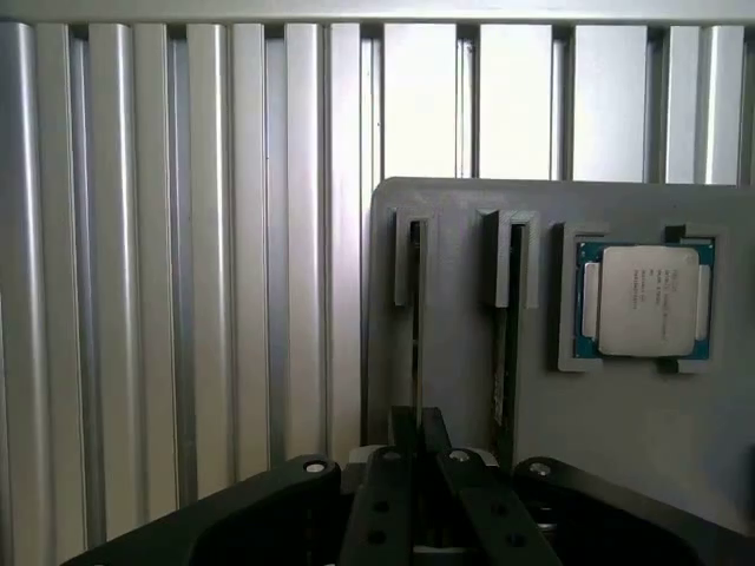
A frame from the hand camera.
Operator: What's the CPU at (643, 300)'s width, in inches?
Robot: Around 2.0 in, I'd say.
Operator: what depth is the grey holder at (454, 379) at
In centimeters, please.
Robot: 18.8 cm, roughly.
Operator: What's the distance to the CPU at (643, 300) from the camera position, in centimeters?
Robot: It's 17.3 cm away.
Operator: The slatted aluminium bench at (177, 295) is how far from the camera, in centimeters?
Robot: The slatted aluminium bench at (177, 295) sits about 19.6 cm away.
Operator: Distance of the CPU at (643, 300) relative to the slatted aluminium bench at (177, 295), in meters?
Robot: About 0.186 m.
